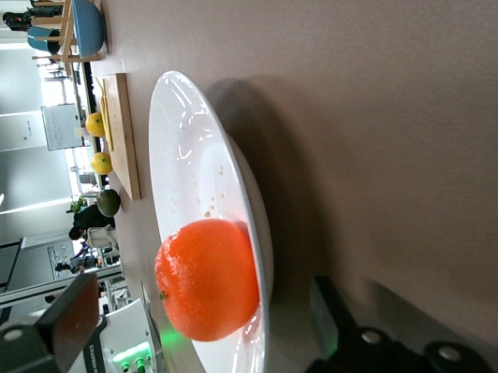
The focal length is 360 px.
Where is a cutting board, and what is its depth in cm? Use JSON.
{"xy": [113, 84], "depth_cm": 67.7}
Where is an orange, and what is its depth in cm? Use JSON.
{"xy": [205, 271], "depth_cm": 20.3}
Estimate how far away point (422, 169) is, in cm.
11.3
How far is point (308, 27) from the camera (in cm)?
15.5
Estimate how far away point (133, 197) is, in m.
0.68
